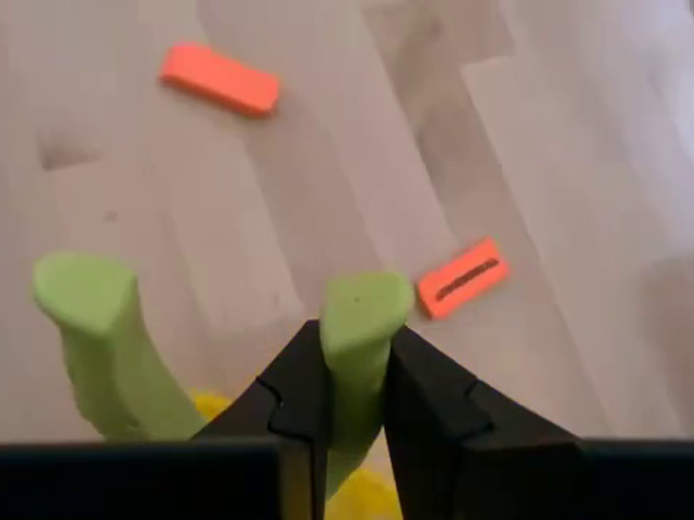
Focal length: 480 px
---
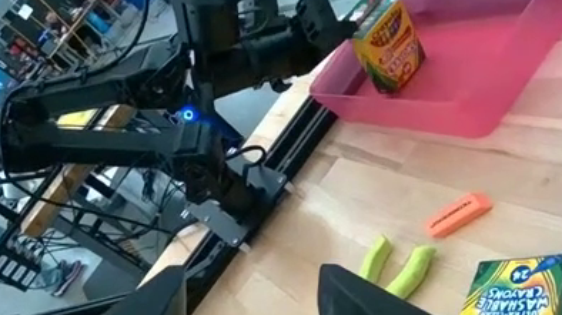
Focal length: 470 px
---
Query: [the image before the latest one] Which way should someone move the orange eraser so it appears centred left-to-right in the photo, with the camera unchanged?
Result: Right.
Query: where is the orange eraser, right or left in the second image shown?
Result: Right.
